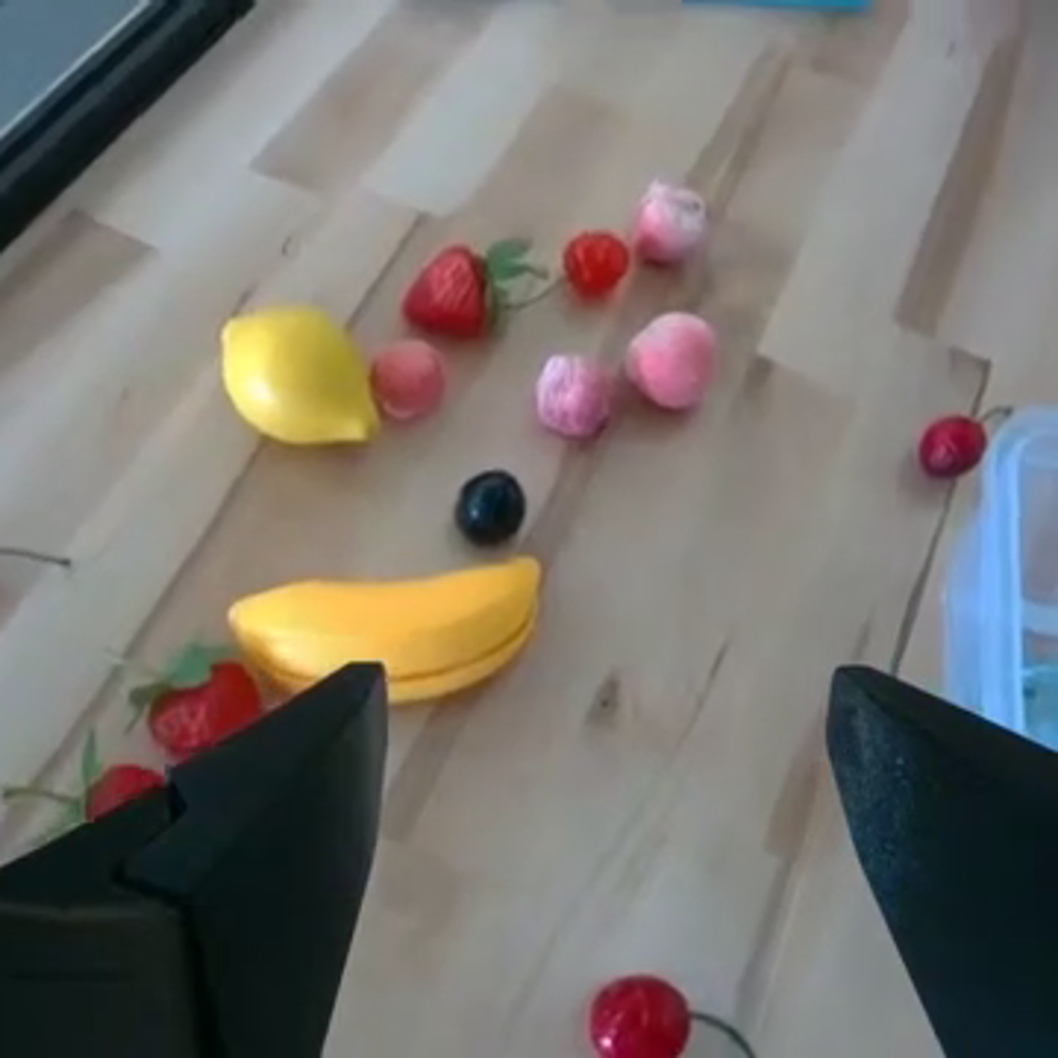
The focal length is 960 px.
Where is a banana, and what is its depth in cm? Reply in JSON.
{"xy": [442, 627], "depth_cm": 27.8}
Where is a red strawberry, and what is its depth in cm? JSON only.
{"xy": [454, 304], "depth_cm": 34.0}
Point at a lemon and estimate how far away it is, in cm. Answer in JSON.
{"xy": [292, 357], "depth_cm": 30.6}
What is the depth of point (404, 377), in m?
0.329
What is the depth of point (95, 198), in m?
0.374
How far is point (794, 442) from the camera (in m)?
0.353
